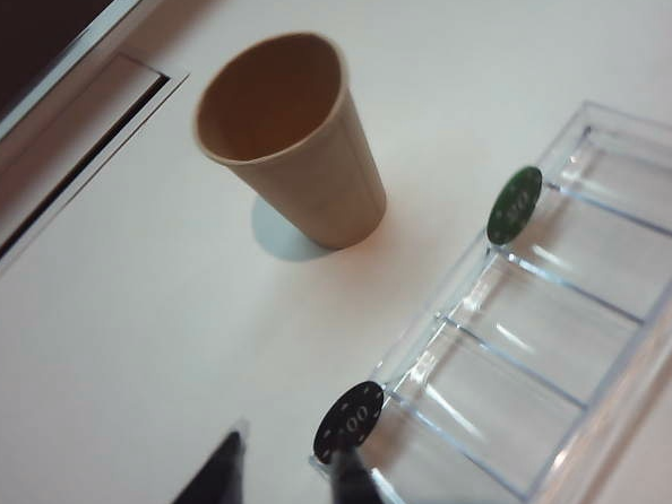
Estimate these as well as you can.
How much distance separates the camera from the point at (196, 263)? Approximately 31.8 centimetres
How big is the depth gap between the point at (476, 110) and the point at (567, 260)? Approximately 6.1 centimetres
Give me the direct distance from the point at (389, 293) to the point at (476, 110). Approximately 12.1 centimetres
Estimate the true distance between the point at (196, 263) and the point at (527, 300). Approximately 19.3 centimetres
